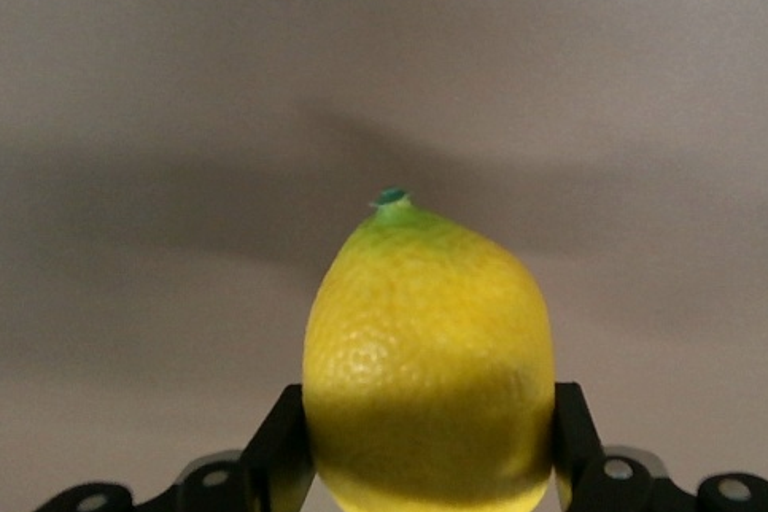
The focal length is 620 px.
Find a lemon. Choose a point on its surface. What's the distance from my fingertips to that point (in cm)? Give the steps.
Where the fingertips would meet: pixel (434, 406), depth ≈ 16.4 cm
Lemon: pixel (430, 366), depth ≈ 12.3 cm
Ahead = object depth - fingertip depth = 12.3 - 16.4 = -4.1 cm
Right of the fingertips ≈ 0.2 cm
Down from the fingertips ≈ -2.3 cm
Distance = √(ahead² + right² + down²) = √((-4.1)² + 0.2² + (-2.3)²) = 4.7 cm
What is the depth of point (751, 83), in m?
0.201
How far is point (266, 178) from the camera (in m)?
0.225
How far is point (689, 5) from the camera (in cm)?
18.9
